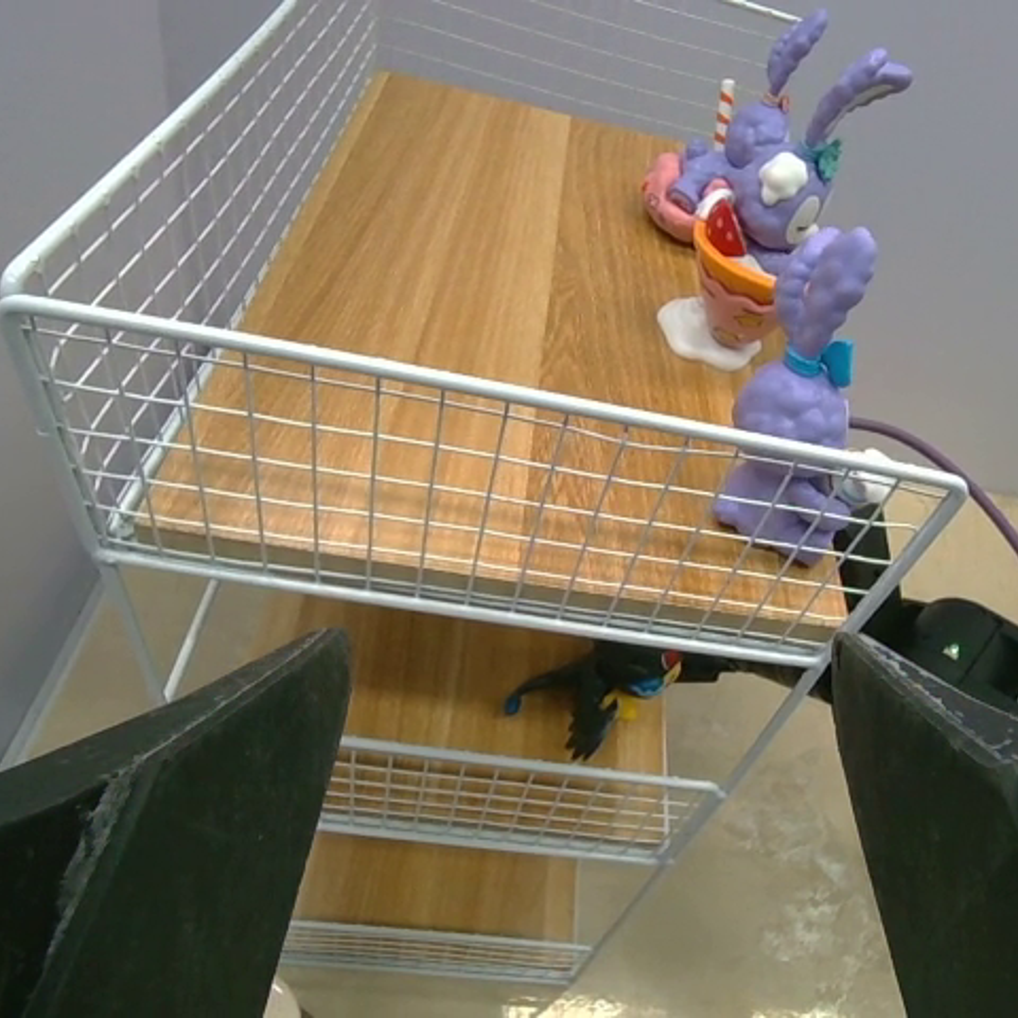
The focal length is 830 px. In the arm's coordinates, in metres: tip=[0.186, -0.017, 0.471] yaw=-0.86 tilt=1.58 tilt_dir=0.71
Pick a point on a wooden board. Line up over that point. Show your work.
Wooden board: at (476, 238)
Spot straight below the gripper: (539, 771)
Gap right in the picture ≈ -0.038 m
Gap up in the picture ≈ 0.211 m
Picture right, in the arm's axes = (cos(yaw), sin(yaw)) = (cos(-0.86), sin(-0.86)) = (0.652, -0.758)
Picture up, in the arm's axes = (-sin(yaw), cos(yaw)) = (0.758, 0.652)
Move = gap right * picture right + gap up * picture up = -0.038 * (0.652, -0.758) + 0.211 * (0.758, 0.652) = (0.135, 0.166) m
Goal = tip + move = (0.186, -0.017) + (0.135, 0.166) = (0.321, 0.149) m
Length of the move = sqrt(0.135^2 + 0.166^2) = 0.214 m
Lined up to begin with (within 0.02 m)? 0.214 >= 0.02, so no
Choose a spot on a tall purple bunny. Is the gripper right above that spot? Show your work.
Tall purple bunny: at (777, 174)
Spot straight below the gripper: (539, 771)
Gap right in the picture ≈ 0.049 m
Gap up in the picture ≈ 0.160 m
Picture right, in the arm's axes = (cos(yaw), sin(yaw)) = (cos(-0.86), sin(-0.86)) = (0.652, -0.758)
Picture up, in the arm's axes = (-sin(yaw), cos(yaw)) = (0.758, 0.652)
Move = gap right * picture right + gap up * picture up = 0.049 * (0.652, -0.758) + 0.160 * (0.758, 0.652) = (0.153, 0.067) m
Goal = tip + move = (0.186, -0.017) + (0.153, 0.067) = (0.339, 0.050) m
Length of the move = sqrt(0.153^2 + 0.067^2) = 0.167 m
Lined up (within 0.02 m)? 0.167 >= 0.02, so no
